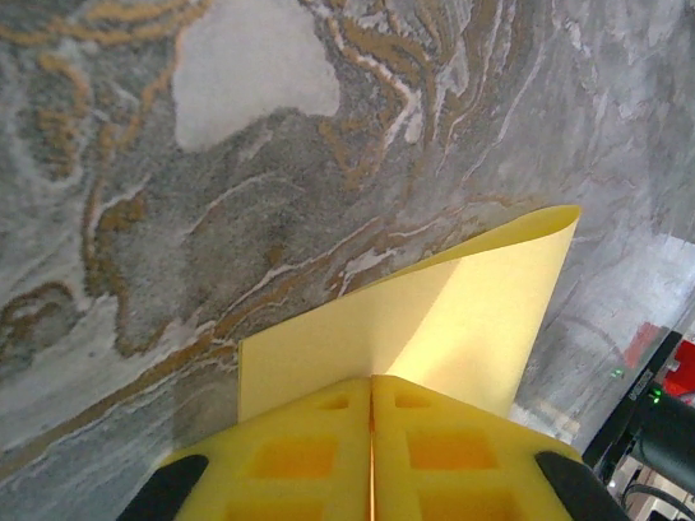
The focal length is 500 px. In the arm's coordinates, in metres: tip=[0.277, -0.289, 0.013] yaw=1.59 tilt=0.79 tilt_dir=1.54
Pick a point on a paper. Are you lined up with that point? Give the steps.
Paper: pixel (449, 324)
Where the gripper would land, going straight down: (361, 398)
Gap right in the picture ≈ 0.027 m
Gap up in the picture ≈ 0.002 m
Picture right, in the arm's axes = (cos(yaw), sin(yaw)) = (cos(1.59), sin(1.59)) = (-0.019, 1.000)
Picture up, in the arm's axes = (-sin(yaw), cos(yaw)) = (-1.000, -0.019)
Move = gap right · picture right + gap up · picture up = 0.027 · (-0.019, 1.000) + 0.002 · (-1.000, -0.019) = (-0.003, 0.027) m
New position = tip + move = (0.277, -0.289) + (-0.003, 0.027) = (0.274, -0.262) m
Distance to move = √((-0.003)² + 0.027²) = 0.027 m
Lined up (within 0.02 m)? 0.027 ≥ 0.02, so no
